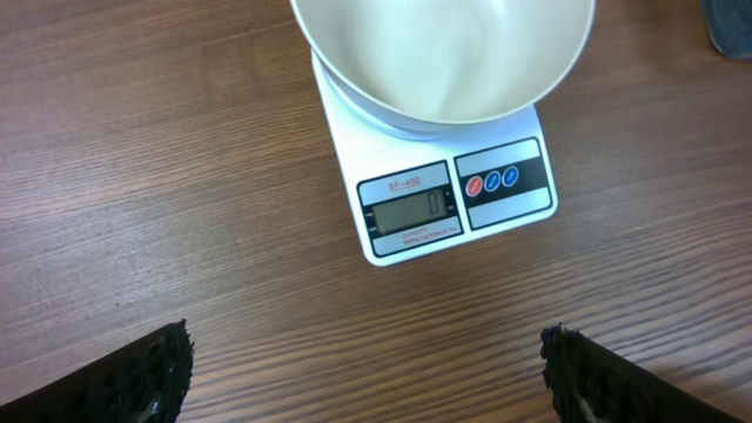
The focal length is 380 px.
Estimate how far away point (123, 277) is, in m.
0.27
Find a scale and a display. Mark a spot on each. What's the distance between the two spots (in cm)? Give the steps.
Scale: pixel (444, 188), depth: about 27.4 cm
Display: pixel (401, 213), depth: about 27.0 cm
Offset in the image plane: about 3.6 cm
Depth offset = 27.4 - 27.0 = 0.4 cm
Total distance = sqrt(offset in the image plane^2 + depth offset^2) = sqrt(3.6^2 + 0.4^2) = 3.6 cm
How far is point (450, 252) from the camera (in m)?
0.29
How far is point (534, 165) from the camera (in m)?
0.28
